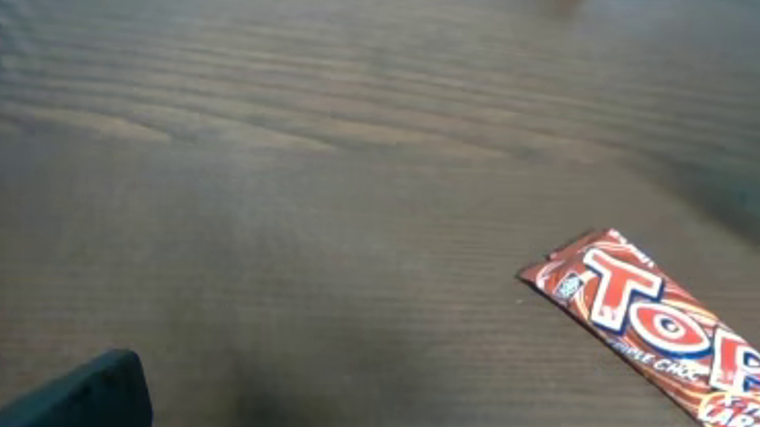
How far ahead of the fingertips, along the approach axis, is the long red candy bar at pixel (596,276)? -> About 6 in
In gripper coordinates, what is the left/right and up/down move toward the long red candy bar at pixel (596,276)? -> Right: 2 in / down: 4 in
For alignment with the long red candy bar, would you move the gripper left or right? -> Right
